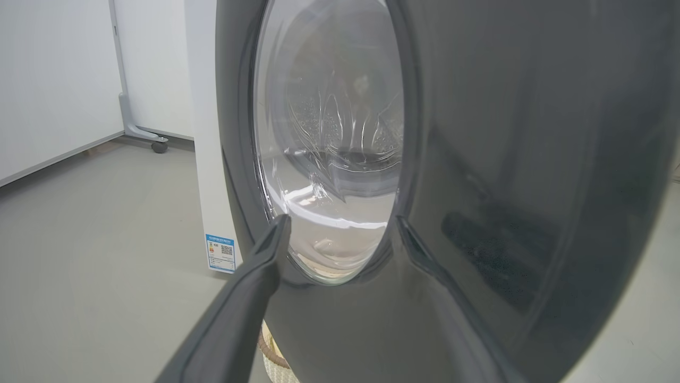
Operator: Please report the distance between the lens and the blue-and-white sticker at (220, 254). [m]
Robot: Approximately 0.583 meters.
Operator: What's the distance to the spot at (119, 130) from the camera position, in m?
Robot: Maybe 1.073 meters.
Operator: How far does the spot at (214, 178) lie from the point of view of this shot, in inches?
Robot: The spot at (214, 178) sits about 19.3 inches away.
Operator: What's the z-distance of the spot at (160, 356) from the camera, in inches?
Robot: It's 17.9 inches away.
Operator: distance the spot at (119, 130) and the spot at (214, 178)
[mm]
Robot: 924 millimeters or so.
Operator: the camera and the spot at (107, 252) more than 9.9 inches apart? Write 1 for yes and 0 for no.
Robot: 1
